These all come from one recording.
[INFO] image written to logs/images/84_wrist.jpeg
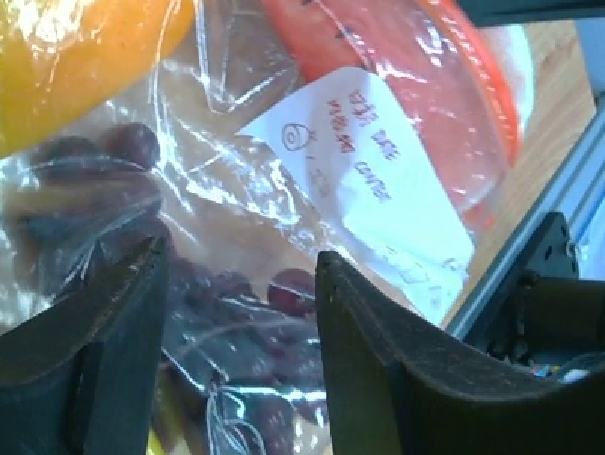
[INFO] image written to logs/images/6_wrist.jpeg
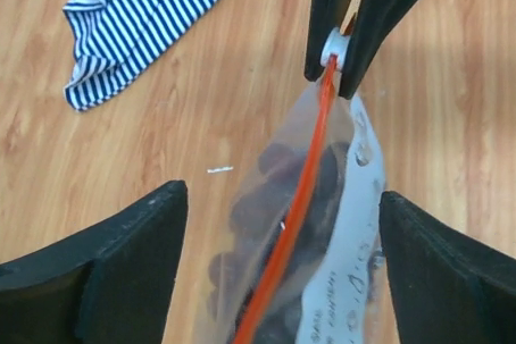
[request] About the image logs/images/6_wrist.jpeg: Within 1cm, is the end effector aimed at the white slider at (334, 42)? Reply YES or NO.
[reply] NO.
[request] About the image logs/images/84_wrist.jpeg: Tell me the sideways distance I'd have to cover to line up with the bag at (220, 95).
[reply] Left by 0.8cm.
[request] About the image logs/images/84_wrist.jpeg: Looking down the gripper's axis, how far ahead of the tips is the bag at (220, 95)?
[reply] 6.8cm.
